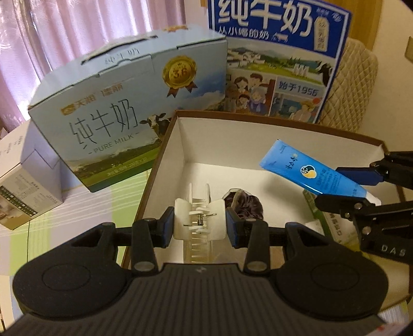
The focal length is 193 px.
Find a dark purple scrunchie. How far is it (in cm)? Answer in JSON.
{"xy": [245, 204], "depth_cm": 25.1}
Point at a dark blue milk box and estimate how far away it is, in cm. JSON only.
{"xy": [279, 59], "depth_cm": 26.4}
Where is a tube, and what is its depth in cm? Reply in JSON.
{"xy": [297, 168], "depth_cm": 18.2}
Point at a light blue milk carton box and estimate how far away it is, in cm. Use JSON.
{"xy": [124, 109], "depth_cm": 22.9}
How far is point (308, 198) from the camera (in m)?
0.277
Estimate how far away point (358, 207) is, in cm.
10.9
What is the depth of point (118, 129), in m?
0.248
